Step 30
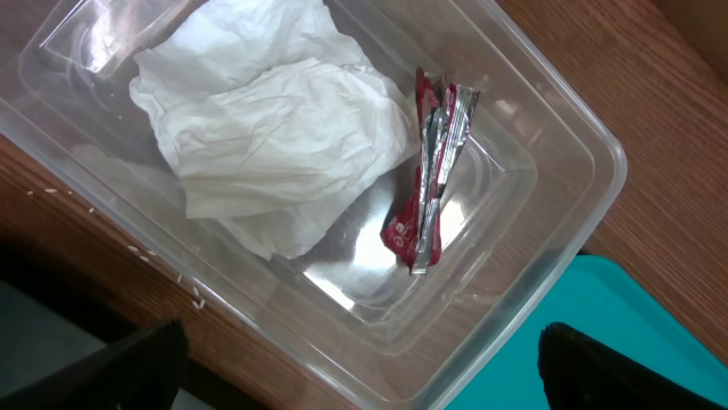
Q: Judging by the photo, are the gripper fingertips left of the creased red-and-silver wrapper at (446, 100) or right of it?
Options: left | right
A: left
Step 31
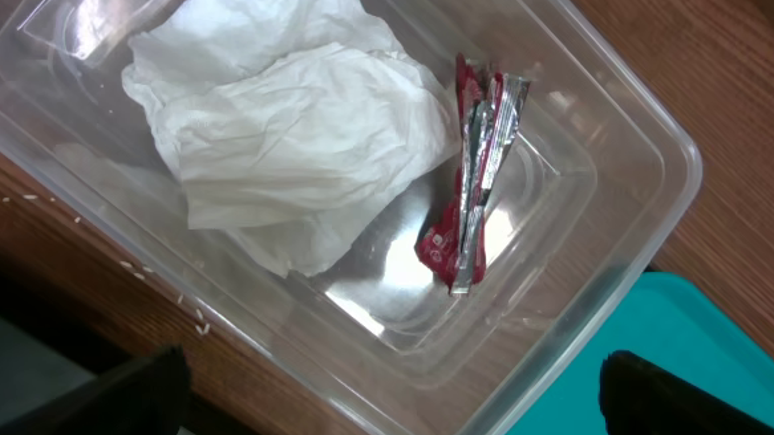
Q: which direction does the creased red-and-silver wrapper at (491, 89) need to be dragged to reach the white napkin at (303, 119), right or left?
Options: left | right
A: left
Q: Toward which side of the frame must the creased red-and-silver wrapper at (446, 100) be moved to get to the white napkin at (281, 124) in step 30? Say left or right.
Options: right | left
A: left
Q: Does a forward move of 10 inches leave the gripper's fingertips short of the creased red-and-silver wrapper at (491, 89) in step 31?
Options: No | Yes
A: No
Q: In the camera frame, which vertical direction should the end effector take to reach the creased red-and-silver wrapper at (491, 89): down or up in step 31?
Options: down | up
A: up
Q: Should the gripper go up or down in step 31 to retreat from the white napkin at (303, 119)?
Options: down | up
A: down
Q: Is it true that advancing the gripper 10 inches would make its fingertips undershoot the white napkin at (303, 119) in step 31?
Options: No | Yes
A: No
